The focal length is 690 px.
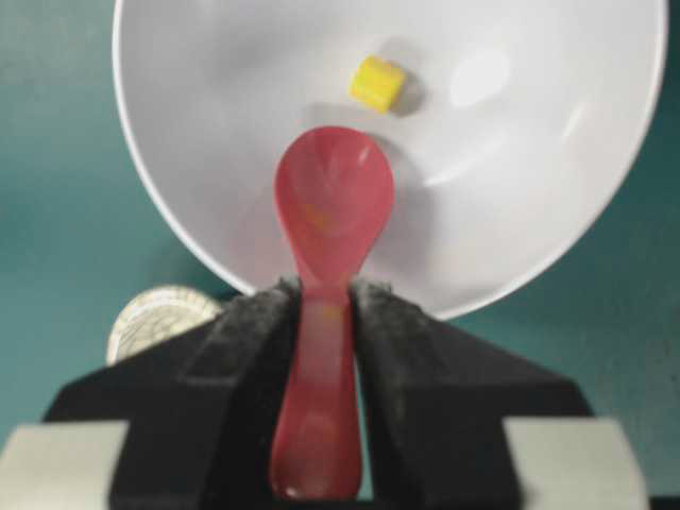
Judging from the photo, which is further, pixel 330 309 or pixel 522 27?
pixel 522 27

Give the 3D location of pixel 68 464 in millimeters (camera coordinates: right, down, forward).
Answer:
(-28, 21, 71)

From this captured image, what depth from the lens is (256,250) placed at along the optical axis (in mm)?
215

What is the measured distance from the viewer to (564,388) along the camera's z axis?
0.083 m

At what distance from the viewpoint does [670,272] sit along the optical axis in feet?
0.781

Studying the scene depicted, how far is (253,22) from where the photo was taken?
9.00 inches

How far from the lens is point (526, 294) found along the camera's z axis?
25.4 centimetres

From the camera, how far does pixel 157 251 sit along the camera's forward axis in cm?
29.4

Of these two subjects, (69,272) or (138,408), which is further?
(69,272)

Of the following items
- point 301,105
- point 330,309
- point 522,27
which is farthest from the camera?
point 301,105

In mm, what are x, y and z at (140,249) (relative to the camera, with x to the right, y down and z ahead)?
(-83, -7, 296)

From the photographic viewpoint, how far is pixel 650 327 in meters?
0.243

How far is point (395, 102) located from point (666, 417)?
0.487 feet

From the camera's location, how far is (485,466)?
0.237ft

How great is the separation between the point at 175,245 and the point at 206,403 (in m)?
0.218

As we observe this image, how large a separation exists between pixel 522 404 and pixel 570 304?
7.11 inches

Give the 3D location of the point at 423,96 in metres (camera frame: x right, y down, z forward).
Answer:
(0.030, -0.058, 0.237)

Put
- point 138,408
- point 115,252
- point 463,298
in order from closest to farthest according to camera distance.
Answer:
point 138,408, point 463,298, point 115,252

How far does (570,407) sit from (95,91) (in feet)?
0.846

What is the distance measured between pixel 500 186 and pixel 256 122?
8.5 centimetres

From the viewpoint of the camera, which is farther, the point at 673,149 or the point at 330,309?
the point at 673,149

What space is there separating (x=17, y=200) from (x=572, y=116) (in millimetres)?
238

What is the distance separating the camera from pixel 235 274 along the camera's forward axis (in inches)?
8.12
